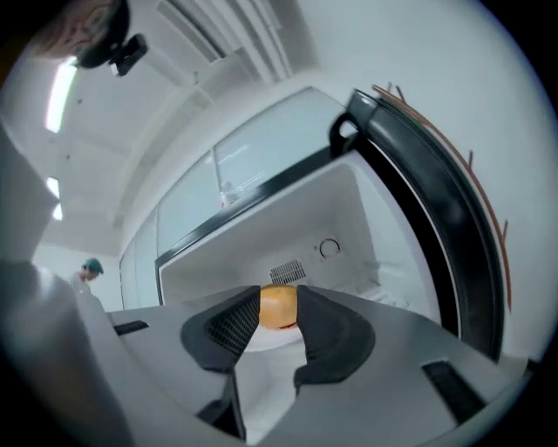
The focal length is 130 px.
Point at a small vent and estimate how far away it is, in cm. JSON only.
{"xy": [288, 271], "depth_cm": 30.9}
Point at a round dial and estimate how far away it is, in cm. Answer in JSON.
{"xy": [329, 247], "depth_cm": 28.5}
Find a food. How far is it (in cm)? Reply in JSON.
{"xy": [280, 307], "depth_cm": 14.9}
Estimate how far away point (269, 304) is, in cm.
15.2
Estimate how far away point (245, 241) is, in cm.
20.4
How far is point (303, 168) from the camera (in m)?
0.128
